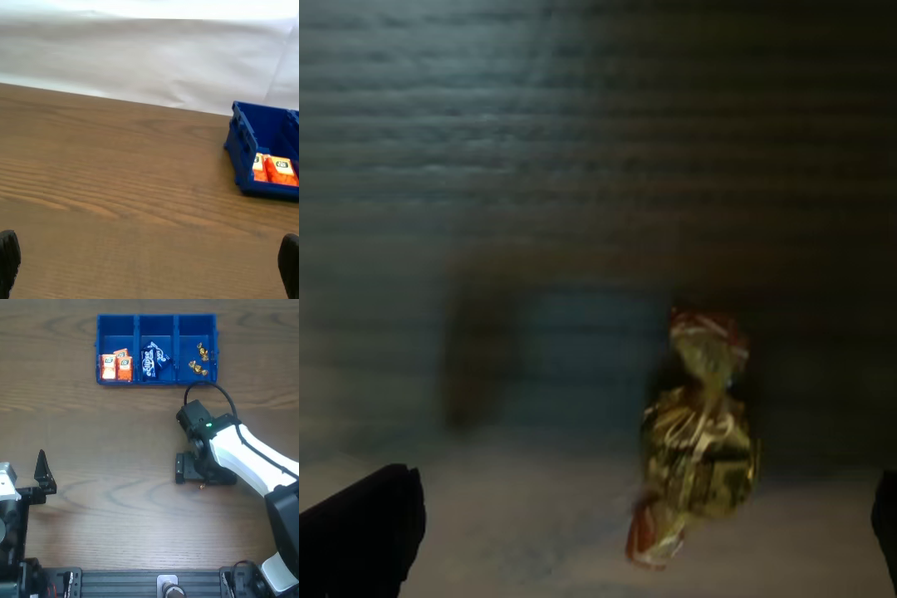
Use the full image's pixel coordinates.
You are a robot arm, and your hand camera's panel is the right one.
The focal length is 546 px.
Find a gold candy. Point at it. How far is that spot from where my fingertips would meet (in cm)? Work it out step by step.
Where the fingertips would meet: at (656, 471), depth ≈ 9.9 cm
Gold candy: at (698, 441), depth ≈ 9.2 cm
Forward = object depth - fingertip depth = 9.2 - 9.9 = -0.7 cm
Right of the fingertips ≈ 0.7 cm
Down from the fingertips ≈ -0.7 cm
Distance = √(forward² + right² + down²) = √((-0.7)² + 0.7² + (-0.7)²) = 1.2 cm
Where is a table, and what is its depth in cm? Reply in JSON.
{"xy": [375, 198], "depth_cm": 8.4}
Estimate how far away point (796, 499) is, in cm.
11.3
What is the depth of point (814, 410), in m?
0.103
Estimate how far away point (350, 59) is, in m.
0.075
